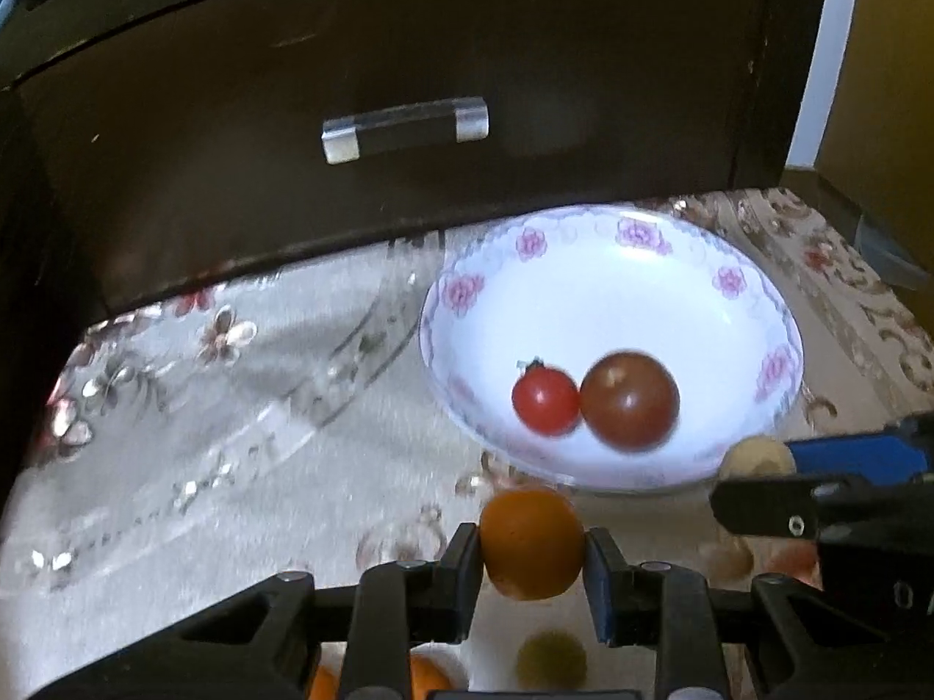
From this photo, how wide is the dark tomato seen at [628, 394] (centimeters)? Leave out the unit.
4.1

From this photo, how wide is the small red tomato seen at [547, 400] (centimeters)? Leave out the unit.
3.0

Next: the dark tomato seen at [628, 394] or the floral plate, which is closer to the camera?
dark tomato

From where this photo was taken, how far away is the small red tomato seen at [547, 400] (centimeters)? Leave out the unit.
22.6

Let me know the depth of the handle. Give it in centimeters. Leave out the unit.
25.9

